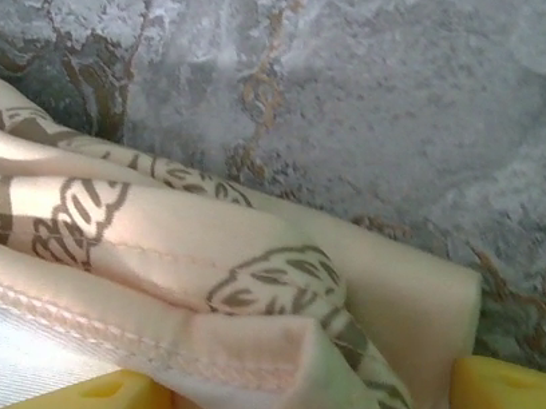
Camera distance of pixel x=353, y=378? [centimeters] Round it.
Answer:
approx. 7 centimeters
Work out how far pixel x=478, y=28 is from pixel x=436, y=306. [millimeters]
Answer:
approx. 50 millimeters
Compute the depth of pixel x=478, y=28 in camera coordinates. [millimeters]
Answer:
approx. 91 millimeters
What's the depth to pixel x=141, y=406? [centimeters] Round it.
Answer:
approx. 8 centimeters
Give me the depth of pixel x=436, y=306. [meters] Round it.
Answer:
approx. 0.09 meters
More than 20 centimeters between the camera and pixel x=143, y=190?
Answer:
no
